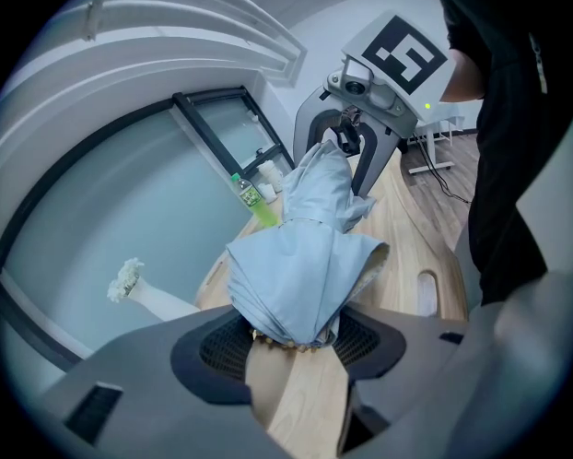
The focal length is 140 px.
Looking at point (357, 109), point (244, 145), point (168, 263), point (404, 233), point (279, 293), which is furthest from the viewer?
point (244, 145)

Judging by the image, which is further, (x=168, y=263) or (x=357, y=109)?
(x=168, y=263)

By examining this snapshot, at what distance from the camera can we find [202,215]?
919 mm

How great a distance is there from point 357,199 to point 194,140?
1266 mm

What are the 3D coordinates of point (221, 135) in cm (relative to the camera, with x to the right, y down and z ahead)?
(-58.4, -84.7, 105.1)

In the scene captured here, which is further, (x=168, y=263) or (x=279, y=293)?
(x=168, y=263)

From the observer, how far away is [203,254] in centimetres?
89.2

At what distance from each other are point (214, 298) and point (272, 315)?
1.615 ft

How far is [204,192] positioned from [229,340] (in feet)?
3.626

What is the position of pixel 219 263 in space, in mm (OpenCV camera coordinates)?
(-318, 161, 616)

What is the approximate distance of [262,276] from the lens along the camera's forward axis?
3.50 inches

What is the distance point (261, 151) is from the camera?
1385 millimetres

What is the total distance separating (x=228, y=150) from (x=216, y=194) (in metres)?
0.439

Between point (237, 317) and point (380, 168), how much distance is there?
0.646ft

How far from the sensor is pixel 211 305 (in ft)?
1.383

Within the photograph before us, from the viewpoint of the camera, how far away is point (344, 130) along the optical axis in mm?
1497

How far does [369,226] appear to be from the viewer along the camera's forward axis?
0.309 metres

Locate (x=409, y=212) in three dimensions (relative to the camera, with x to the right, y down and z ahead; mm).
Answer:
(288, -40, 263)

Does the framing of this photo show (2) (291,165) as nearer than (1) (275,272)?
No

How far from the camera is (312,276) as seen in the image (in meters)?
0.085

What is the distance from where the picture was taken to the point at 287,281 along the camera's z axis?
3.32 inches

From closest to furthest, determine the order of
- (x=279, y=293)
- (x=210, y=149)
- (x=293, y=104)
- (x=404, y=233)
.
(x=279, y=293) < (x=404, y=233) < (x=210, y=149) < (x=293, y=104)
